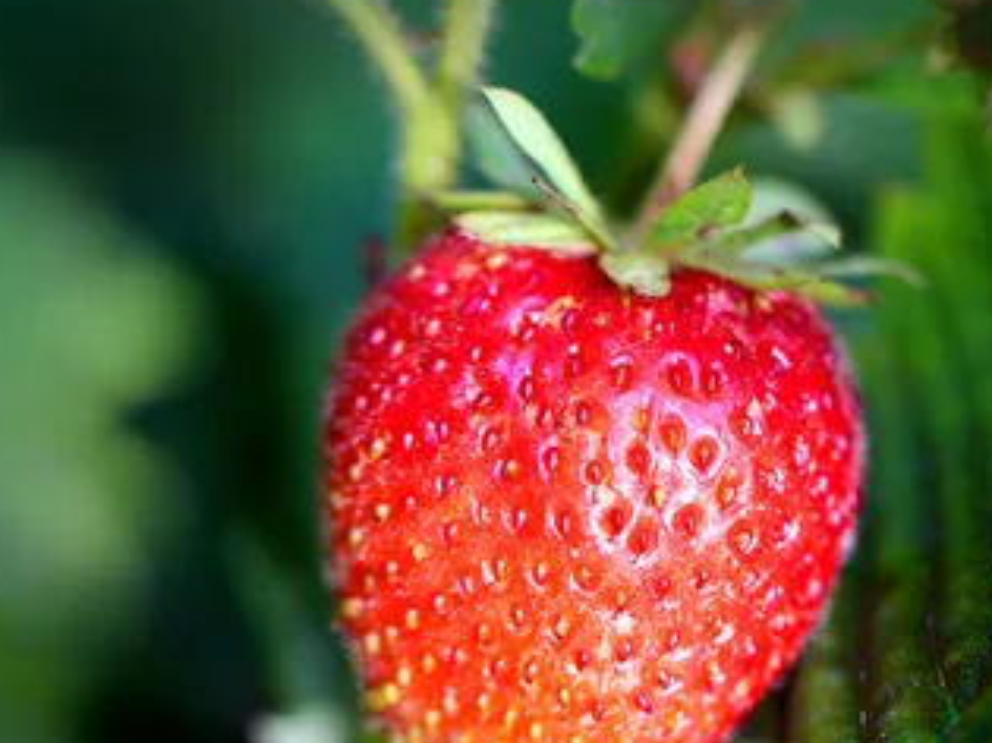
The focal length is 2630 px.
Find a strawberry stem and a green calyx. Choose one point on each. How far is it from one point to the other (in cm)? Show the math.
Strawberry stem: pixel (713, 108), depth ~ 12.3 cm
Green calyx: pixel (662, 228), depth ~ 11.5 cm
Difference in the image plane ~ 0.7 cm
Depth difference = 12.3 - 11.5 = 0.8 cm
Distance = sqrt(difference in the image plane**2 + depth difference**2) = sqrt(0.7**2 + 0.8**2) = 1.1 cm
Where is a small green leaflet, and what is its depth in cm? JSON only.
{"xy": [974, 678], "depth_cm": 11.0}
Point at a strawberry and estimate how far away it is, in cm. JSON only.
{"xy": [577, 521], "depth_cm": 11.4}
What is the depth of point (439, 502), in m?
0.116
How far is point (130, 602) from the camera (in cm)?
15.2
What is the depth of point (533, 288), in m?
0.116
